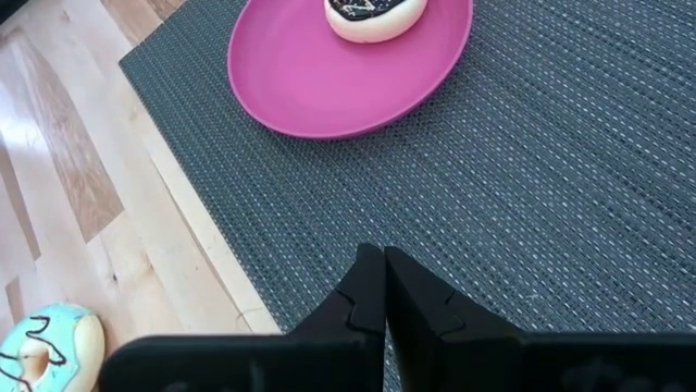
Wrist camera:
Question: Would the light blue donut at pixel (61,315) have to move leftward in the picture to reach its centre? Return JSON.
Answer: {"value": "no"}

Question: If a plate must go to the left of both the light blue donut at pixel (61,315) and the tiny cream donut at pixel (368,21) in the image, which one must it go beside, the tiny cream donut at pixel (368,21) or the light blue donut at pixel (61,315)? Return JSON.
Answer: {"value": "the light blue donut"}

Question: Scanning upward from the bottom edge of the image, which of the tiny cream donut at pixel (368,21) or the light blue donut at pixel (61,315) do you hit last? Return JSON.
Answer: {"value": "the tiny cream donut"}

